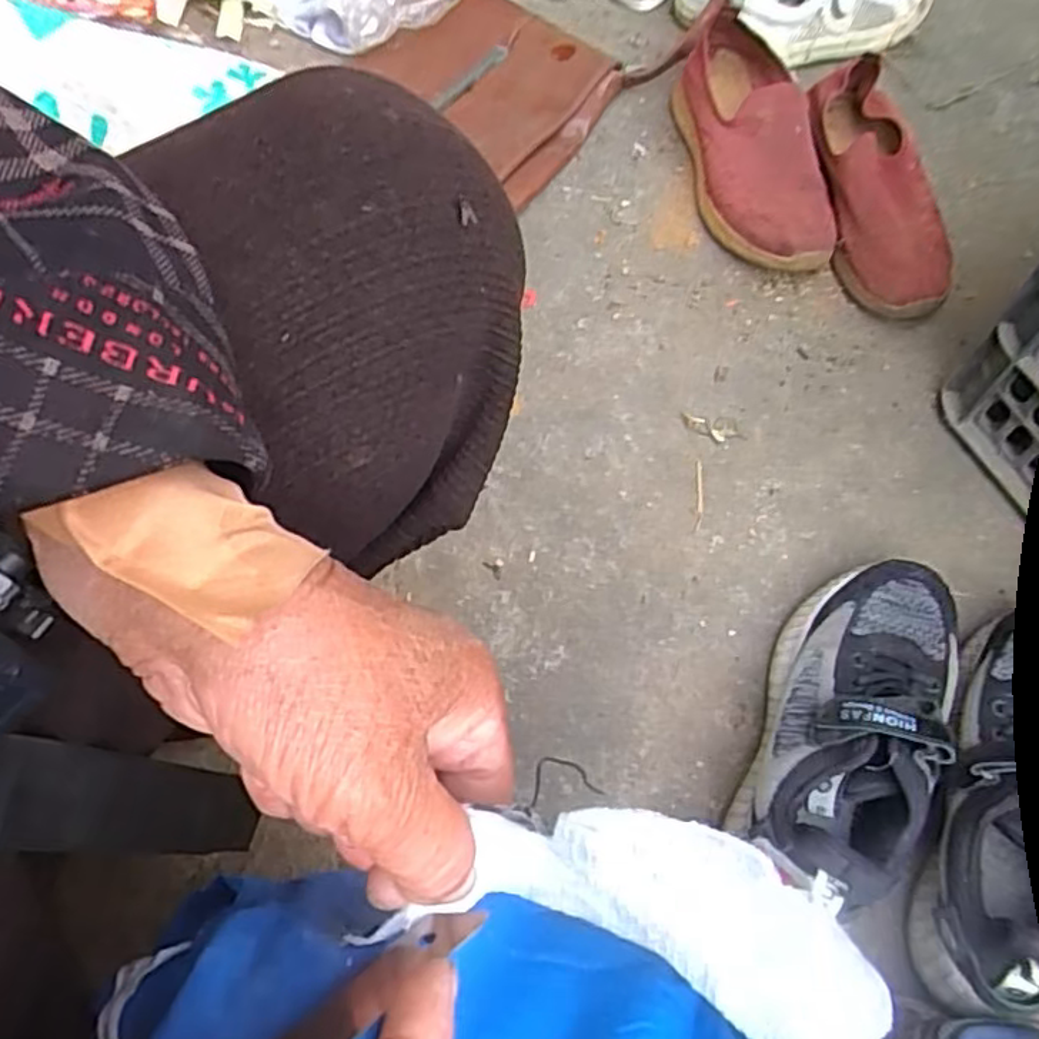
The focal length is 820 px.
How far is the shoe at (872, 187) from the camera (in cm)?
61.9
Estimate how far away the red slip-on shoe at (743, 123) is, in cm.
64.4
